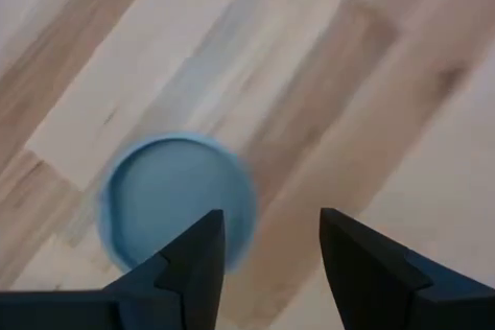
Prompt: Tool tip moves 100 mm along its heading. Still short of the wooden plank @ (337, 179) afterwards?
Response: No

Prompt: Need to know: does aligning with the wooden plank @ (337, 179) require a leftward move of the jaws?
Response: No

